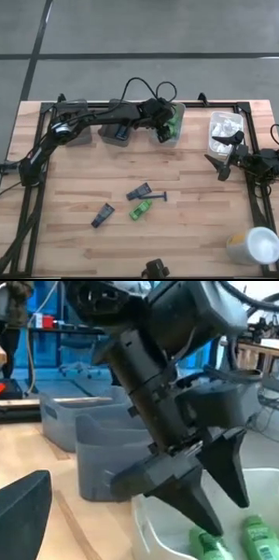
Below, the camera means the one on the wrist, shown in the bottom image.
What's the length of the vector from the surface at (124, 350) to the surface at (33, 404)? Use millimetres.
approx. 527 millimetres
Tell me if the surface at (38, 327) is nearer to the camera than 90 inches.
no
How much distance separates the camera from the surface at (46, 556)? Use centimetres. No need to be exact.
approx. 35 centimetres
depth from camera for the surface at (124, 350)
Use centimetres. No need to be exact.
approx. 32 centimetres
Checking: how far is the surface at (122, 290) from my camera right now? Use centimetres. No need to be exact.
approx. 31 centimetres
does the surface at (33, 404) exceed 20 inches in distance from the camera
yes
